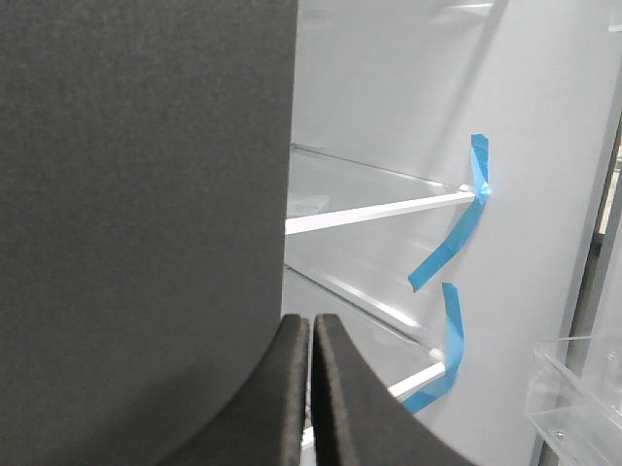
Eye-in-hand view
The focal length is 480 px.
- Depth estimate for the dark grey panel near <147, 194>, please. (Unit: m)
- Looks like 0.186 m.
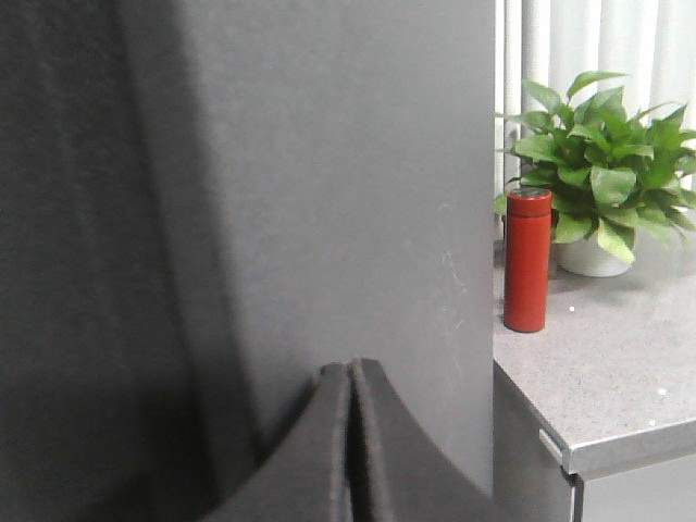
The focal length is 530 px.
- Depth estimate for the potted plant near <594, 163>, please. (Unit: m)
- Looks like 0.881 m.
